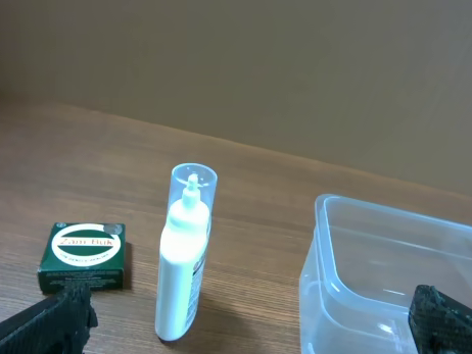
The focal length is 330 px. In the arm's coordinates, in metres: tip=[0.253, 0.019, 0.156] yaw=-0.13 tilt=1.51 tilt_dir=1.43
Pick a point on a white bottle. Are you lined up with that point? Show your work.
White bottle: at (181, 259)
Going straight down, the gripper lands: below the image
Error right in the image ≈ -0.029 m
Error up in the image ≈ 0.092 m
Image right, in the arm's axes = (cos(yaw), sin(yaw)) = (cos(-0.13), sin(-0.13)) = (0.992, -0.130)
Image up, in the arm's axes = (-sin(yaw), cos(yaw)) = (0.130, 0.992)
Move = error right × image right + error up × image up = -0.029 × (0.992, -0.130) + 0.092 × (0.130, 0.992) = (-0.017, 0.095) m
Target = tip + move = (0.253, 0.019) + (-0.017, 0.095) = (0.236, 0.114) m
Distance to move = √((-0.017)² + 0.095²) = 0.097 m
Lined up (within 0.02 m)? 0.097 ≥ 0.02, so no
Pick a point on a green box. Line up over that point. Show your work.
Green box: at (82, 254)
Going straight down, the gripper lands: below the image
Error right in the image ≈ -0.116 m
Error up in the image ≈ 0.146 m
Image right, in the arm's axes = (cos(yaw), sin(yaw)) = (cos(-0.13), sin(-0.13)) = (0.992, -0.130)
Image up, in the arm's axes = (-sin(yaw), cos(yaw)) = (0.130, 0.992)
Move = error right × image right + error up × image up = -0.116 × (0.992, -0.130) + 0.146 × (0.130, 0.992) = (-0.096, 0.160) m
Target = tip + move = (0.253, 0.019) + (-0.096, 0.160) = (0.157, 0.179) m
Distance to move = √((-0.096)² + 0.160²) = 0.187 m
Lined up to begin with (within 0.02 m)? 0.187 ≥ 0.02, so no
